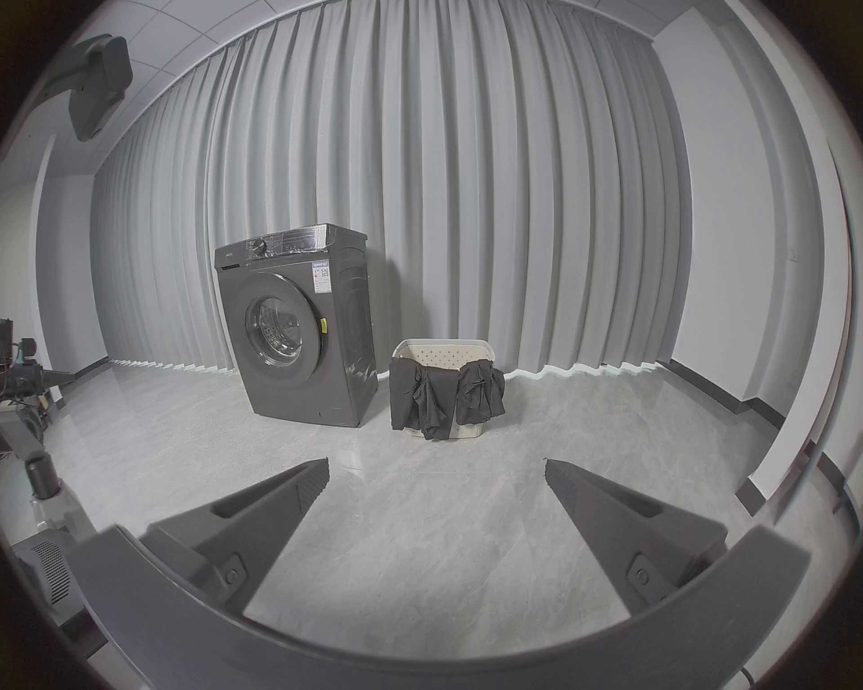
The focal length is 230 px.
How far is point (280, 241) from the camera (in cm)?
71.5
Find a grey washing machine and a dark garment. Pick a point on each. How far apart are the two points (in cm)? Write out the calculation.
Grey washing machine: at (295, 288), depth ≈ 73.5 cm
Dark garment: at (481, 382), depth ≈ 75.5 cm
Difference in the image plane ≈ 71.3 cm
Depth difference = 75.5 - 73.5 = 2.0 cm
Total distance = √(difference in the image plane² + depth difference²) = √(71.3² + 2.0²) = 71.3 cm
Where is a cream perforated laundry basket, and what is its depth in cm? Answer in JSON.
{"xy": [433, 353], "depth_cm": 105.5}
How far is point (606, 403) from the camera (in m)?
1.075
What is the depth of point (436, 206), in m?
1.147
